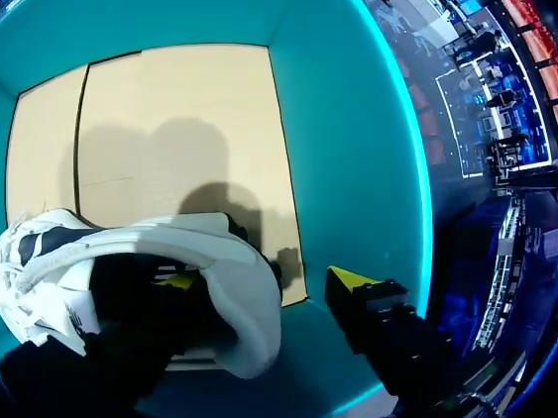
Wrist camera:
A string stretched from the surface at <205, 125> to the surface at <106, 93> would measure 11.7 cm.
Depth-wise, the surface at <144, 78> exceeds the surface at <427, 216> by 6.6 cm.
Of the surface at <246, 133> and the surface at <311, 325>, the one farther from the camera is the surface at <246, 133>.
